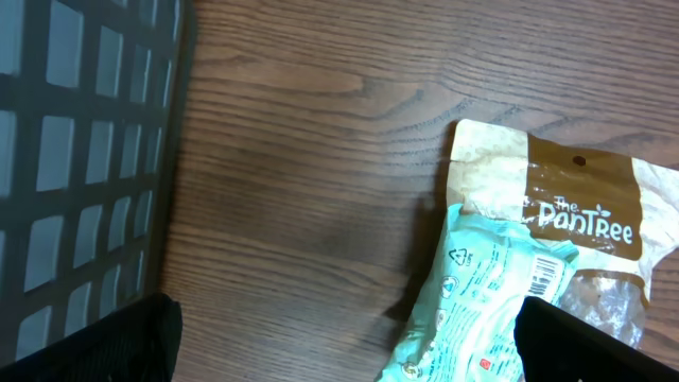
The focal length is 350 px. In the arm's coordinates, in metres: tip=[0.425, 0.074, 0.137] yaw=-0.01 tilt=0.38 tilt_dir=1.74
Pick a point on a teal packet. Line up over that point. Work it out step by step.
Teal packet: pixel (493, 268)
Going straight down, the gripper lands at: (353, 223)
Gap right in the image ≈ 0.075 m
Gap up in the image ≈ -0.013 m
Image right, in the arm's axes = (cos(yaw), sin(yaw)) = (cos(-0.01), sin(-0.01)) = (1.000, -0.010)
Image up, in the arm's axes = (-sin(yaw), cos(yaw)) = (0.010, 1.000)
Move = gap right * image right + gap up * image up = 0.075 * (1.000, -0.010) + (-0.013) * (0.010, 1.000) = (0.075, -0.014) m
New position = tip + move = (0.425, 0.074) + (0.075, -0.014) = (0.500, 0.060) m
Distance to move = sqrt(0.075^2 + (-0.014)^2) = 0.076 m
Lined up to begin with (within 0.02 m)? 0.076 >= 0.02, so no
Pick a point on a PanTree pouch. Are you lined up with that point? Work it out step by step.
PanTree pouch: pixel (592, 197)
Going straight down, the gripper lands at: (353, 223)
Gap right in the image ≈ 0.138 m
Gap up in the image ≈ 0.023 m
Image right, in the arm's axes = (cos(yaw), sin(yaw)) = (cos(-0.01), sin(-0.01)) = (1.000, -0.010)
Image up, in the arm's axes = (-sin(yaw), cos(yaw)) = (0.010, 1.000)
Move = gap right * image right + gap up * image up = 0.138 * (1.000, -0.010) + 0.023 * (0.010, 1.000) = (0.138, 0.022) m
New position = tip + move = (0.425, 0.074) + (0.138, 0.022) = (0.563, 0.096) m
Distance to move = sqrt(0.138^2 + 0.022^2) = 0.140 m
Lined up (within 0.02 m)? 0.140 >= 0.02, so no
